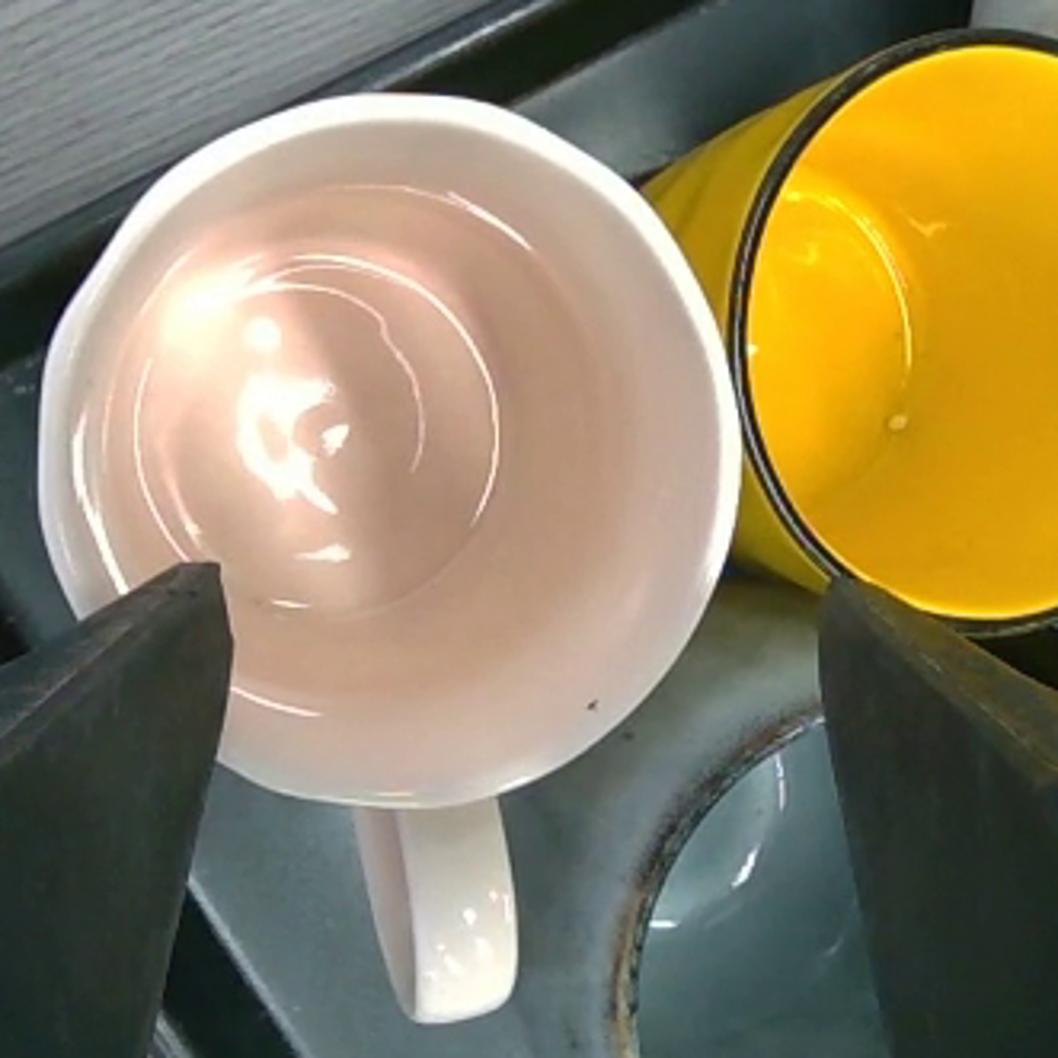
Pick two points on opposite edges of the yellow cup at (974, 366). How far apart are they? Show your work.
Real size ~ 8.6 cm
Edges: (897, 49), (1037, 623)
Size in the image = sqrt((1037 - 897)**2 + (623 - 49)**2) = 591 px
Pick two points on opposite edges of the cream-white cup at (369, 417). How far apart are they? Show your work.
Real size ~ 8.7 cm
Edges: (167, 172), (619, 720)
Size in the image = sqrt((619 - 167)**2 + (720 - 172)**2) = 710 px
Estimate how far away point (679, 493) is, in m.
0.17
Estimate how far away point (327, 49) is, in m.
0.23
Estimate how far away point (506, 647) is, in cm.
17.9
